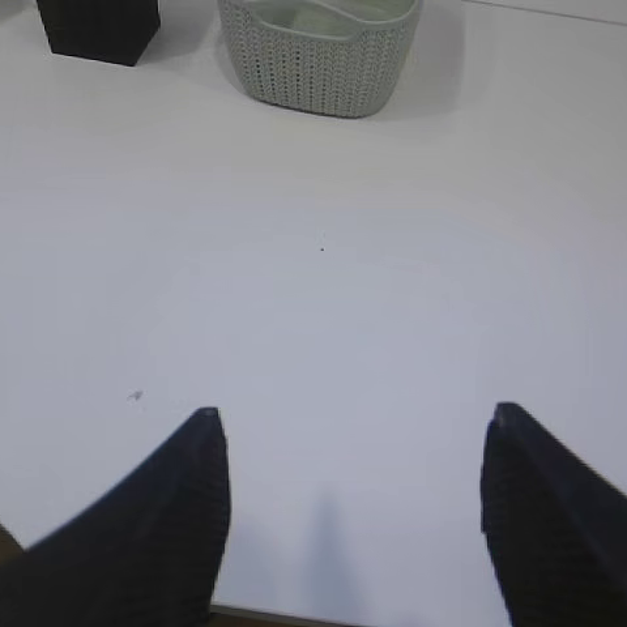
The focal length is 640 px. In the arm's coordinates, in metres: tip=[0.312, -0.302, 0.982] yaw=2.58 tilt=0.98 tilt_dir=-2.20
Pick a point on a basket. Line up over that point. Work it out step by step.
Basket: pixel (328, 58)
Where the gripper would land: (302, 583)
Offset right in the image ≈ 0.009 m
Offset up in the image ≈ 0.347 m
Image right, in the arm's axes = (cos(yaw), sin(yaw)) = (cos(2.58), sin(2.58)) = (-0.846, 0.533)
Image up, in the arm's axes = (-sin(yaw), cos(yaw)) = (-0.533, -0.846)
Move = offset right · image right + offset up · image up = 0.009 · (-0.846, 0.533) + 0.347 · (-0.533, -0.846) = (-0.193, -0.289) m
Target = tip + move = (0.312, -0.302) + (-0.193, -0.289) = (0.119, -0.591) m
Length of the move = √((-0.193)² + (-0.289)²) = 0.348 m
Lined up before moving (within 0.02 m)? 0.348 ≥ 0.02, so no
